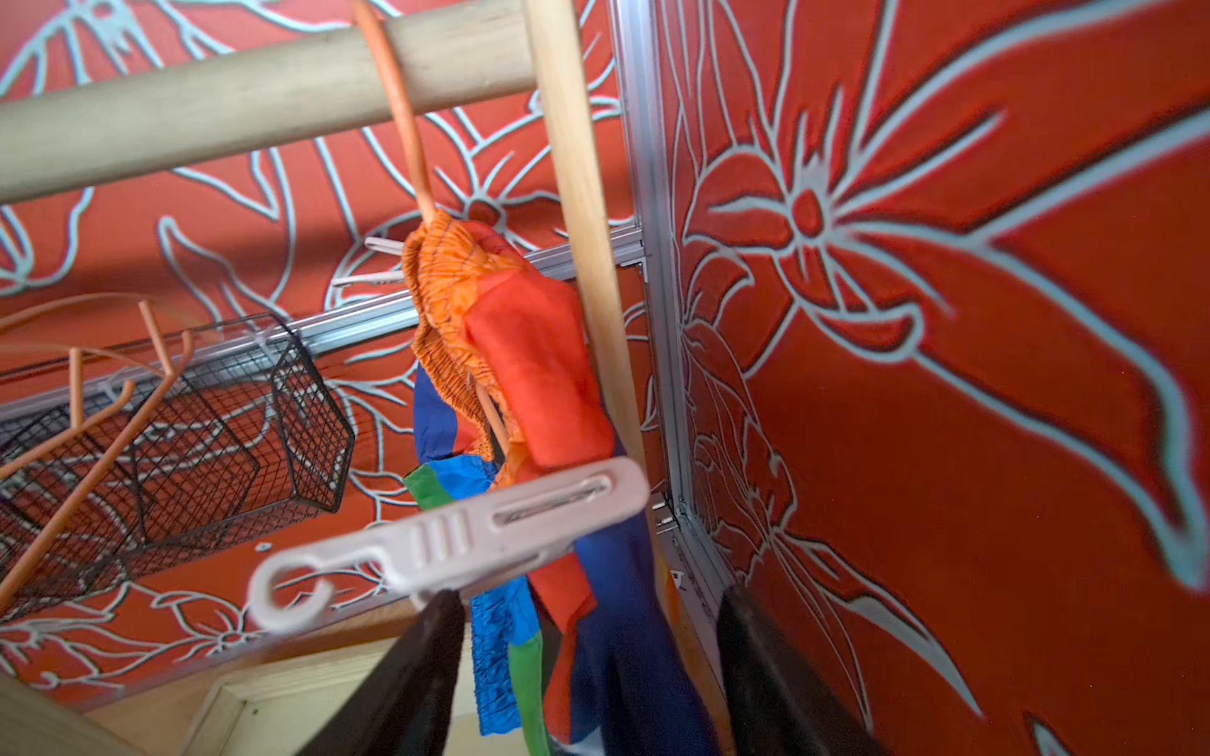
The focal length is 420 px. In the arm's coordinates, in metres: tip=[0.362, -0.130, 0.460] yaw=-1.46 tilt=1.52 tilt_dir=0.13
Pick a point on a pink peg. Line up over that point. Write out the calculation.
Pink peg: at (472, 528)
Where the gripper would land: (595, 610)
Gap right in the picture ≈ -0.018 m
Gap up in the picture ≈ -0.002 m
Picture right, in the arm's axes = (cos(yaw), sin(yaw)) = (cos(-1.46), sin(-1.46)) = (0.111, -0.994)
Picture up, in the arm's axes = (-sin(yaw), cos(yaw)) = (0.994, 0.111)
Move = gap right * picture right + gap up * picture up = -0.018 * (0.111, -0.994) + (-0.002) * (0.994, 0.111) = (-0.004, 0.018) m
Target = tip + move = (0.362, -0.130) + (-0.004, 0.018) = (0.358, -0.112) m
Distance to move = sqrt((-0.004)^2 + 0.018^2) = 0.018 m
Lined up already (within 0.02 m)? 0.018 < 0.02, so yes
